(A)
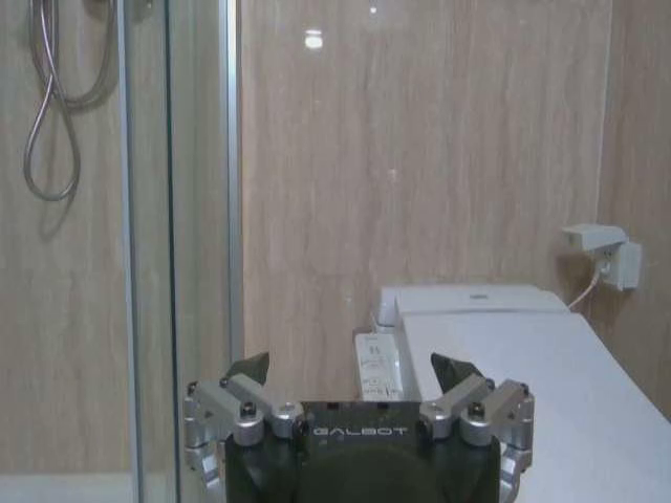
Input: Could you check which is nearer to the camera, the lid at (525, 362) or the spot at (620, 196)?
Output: the lid at (525, 362)
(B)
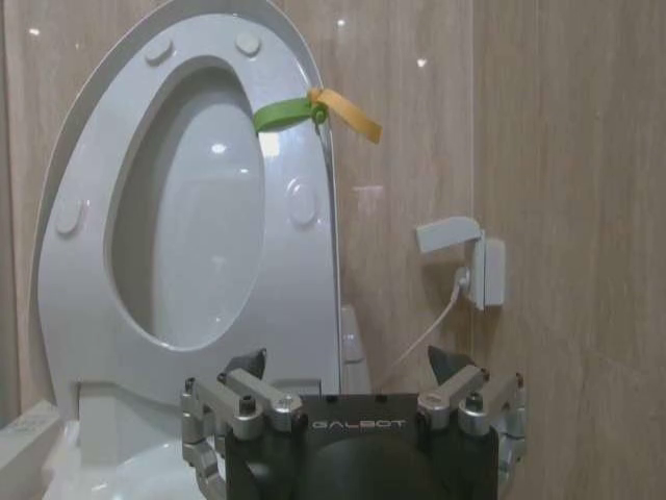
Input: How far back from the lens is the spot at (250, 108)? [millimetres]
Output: about 462 mm
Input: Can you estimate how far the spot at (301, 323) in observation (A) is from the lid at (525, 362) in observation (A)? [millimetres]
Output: about 589 mm
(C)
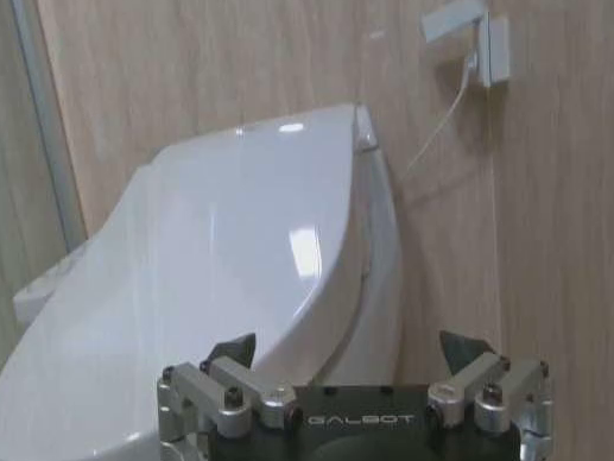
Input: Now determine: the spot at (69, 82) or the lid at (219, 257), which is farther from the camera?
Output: the spot at (69, 82)
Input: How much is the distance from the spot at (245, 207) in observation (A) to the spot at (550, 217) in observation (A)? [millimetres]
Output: about 924 mm
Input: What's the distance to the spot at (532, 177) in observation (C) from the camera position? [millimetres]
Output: about 653 mm
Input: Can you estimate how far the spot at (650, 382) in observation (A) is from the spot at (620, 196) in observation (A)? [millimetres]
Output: about 385 mm
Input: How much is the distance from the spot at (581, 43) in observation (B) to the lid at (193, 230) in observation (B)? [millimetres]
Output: about 543 mm
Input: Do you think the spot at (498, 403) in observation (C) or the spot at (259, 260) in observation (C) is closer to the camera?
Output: the spot at (498, 403) in observation (C)
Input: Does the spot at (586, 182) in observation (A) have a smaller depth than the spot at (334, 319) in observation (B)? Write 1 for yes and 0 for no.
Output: 0
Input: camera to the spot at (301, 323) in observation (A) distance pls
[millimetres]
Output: about 1001 mm
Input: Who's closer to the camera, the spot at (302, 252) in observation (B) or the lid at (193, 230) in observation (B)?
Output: the spot at (302, 252) in observation (B)
